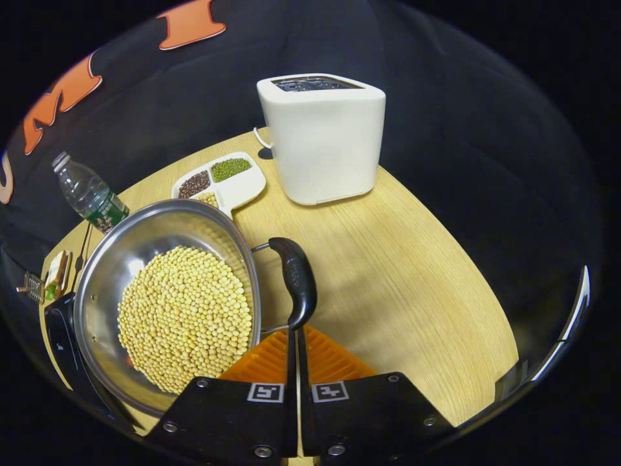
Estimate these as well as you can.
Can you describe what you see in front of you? A black gripper is at the handle of a metal pan full of pale yellow beans on a wooden table, with a white appliance, a divided dish of beans and a plastic bottle nearby.
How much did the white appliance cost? I can't tell from the photo.
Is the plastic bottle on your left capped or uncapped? It's capped.
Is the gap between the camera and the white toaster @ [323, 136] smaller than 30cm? Yes
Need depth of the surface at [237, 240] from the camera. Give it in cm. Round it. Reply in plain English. It's roughly 17cm from the lens.
